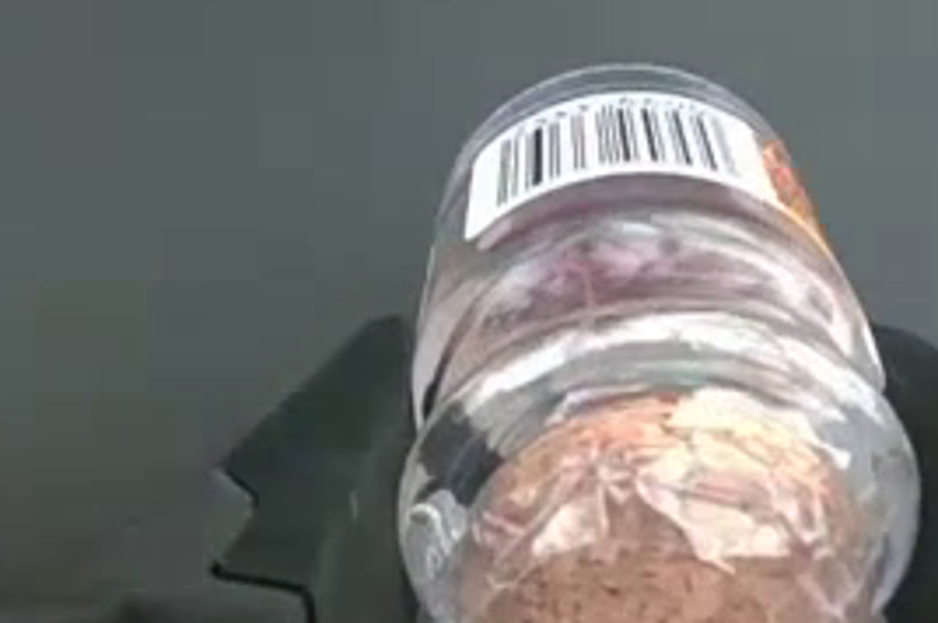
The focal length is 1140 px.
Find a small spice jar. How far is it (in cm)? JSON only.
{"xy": [659, 491], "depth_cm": 6.8}
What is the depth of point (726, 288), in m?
0.08
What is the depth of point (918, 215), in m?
0.24
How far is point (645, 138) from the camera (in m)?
0.09
